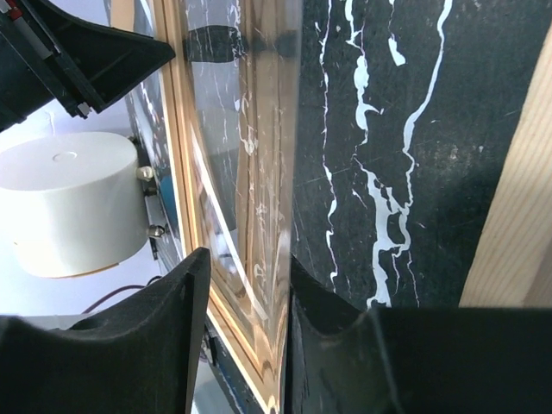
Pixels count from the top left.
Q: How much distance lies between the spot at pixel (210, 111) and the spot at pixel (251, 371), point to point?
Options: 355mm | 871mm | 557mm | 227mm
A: 227mm
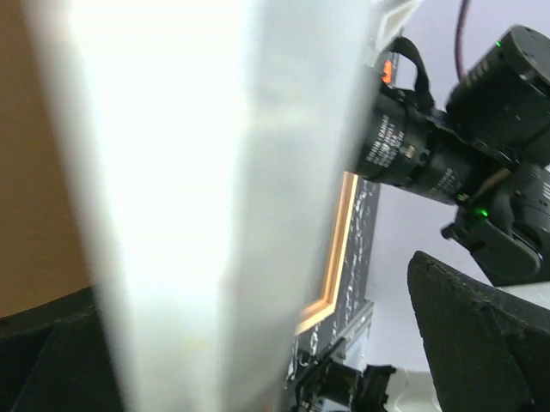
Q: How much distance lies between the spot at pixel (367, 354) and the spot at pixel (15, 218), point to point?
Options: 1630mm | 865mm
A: 865mm
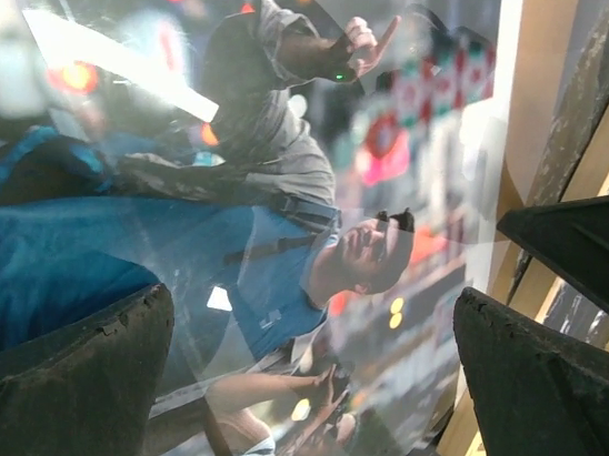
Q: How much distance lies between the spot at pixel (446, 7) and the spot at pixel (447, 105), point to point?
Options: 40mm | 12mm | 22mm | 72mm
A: 40mm
